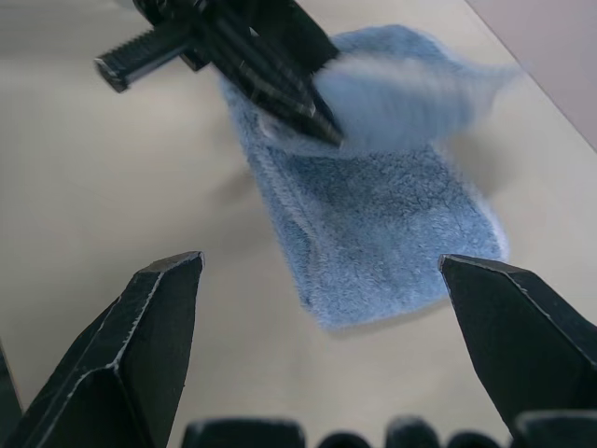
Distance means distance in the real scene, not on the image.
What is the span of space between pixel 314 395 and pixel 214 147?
14.9cm

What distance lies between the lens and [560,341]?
0.204 ft

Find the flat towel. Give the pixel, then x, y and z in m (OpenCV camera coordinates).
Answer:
(373, 234), at (0.047, 0.006, 0.216)

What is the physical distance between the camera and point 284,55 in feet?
0.478

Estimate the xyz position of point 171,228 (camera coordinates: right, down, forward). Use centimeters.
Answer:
(-6.7, 0.2, 20.4)

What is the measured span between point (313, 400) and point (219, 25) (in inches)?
6.81

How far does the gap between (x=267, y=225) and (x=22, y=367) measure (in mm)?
137

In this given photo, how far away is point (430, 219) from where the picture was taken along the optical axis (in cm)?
22.4

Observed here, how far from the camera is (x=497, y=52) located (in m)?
0.291

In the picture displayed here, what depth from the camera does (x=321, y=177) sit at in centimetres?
22.3

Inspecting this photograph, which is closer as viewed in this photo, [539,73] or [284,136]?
[284,136]

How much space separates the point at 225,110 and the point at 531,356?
208mm

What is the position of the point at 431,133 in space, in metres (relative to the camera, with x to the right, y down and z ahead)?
(0.063, -0.041, 0.168)

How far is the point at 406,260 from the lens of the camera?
0.213 meters

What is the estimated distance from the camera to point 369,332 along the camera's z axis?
197 mm

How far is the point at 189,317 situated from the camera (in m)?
0.090

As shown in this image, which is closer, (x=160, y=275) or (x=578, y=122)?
(x=160, y=275)

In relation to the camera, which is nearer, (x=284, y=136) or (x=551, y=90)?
(x=284, y=136)
